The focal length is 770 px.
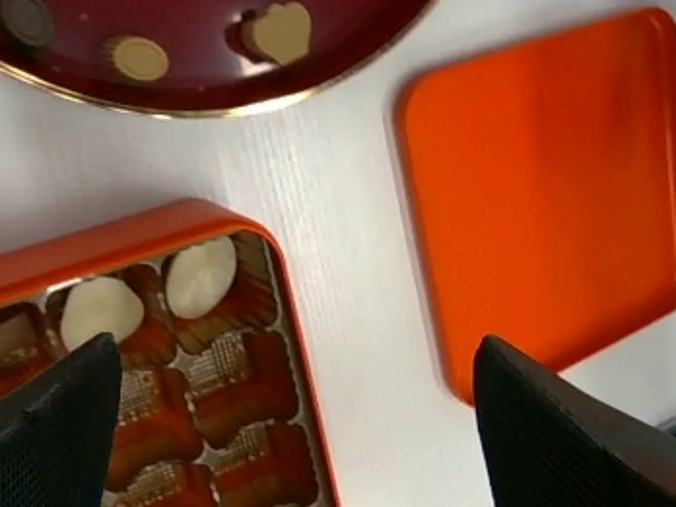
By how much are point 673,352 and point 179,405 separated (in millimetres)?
341

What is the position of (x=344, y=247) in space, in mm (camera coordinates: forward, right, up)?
(373, 3, 3)

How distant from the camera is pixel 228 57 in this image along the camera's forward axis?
323 millimetres

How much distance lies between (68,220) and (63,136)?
0.112 feet

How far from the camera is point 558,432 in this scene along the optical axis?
3.94 inches

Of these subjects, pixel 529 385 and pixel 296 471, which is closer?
pixel 529 385

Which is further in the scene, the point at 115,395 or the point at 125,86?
the point at 125,86

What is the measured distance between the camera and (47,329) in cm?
28.3

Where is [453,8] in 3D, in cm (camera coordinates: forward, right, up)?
(37.5, 5.6, 12.0)

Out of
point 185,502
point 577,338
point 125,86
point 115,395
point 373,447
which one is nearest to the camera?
point 115,395

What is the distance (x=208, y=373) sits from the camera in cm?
34.5

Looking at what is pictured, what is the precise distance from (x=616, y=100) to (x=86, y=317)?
1.022ft

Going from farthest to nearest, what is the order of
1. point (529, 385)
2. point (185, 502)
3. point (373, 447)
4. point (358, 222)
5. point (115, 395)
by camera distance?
1. point (373, 447)
2. point (358, 222)
3. point (185, 502)
4. point (115, 395)
5. point (529, 385)

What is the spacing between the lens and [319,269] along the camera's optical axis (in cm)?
36.9

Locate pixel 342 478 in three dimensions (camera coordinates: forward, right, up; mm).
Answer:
(400, 2, -118)

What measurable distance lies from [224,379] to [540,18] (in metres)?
0.245

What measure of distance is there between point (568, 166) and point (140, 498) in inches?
11.12

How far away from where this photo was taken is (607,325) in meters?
0.467

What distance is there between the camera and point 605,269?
45.7 centimetres

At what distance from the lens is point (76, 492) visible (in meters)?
0.114

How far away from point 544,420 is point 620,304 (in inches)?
15.38

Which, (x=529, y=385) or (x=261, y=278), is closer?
(x=529, y=385)

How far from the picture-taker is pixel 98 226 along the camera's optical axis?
1.024 ft
